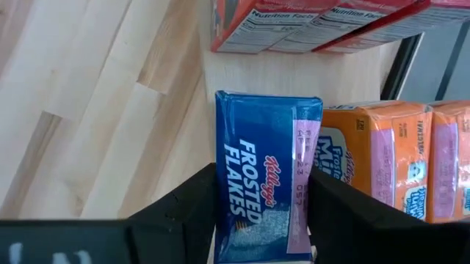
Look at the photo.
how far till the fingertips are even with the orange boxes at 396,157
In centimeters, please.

~0.7 centimeters

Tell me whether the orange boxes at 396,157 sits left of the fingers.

no

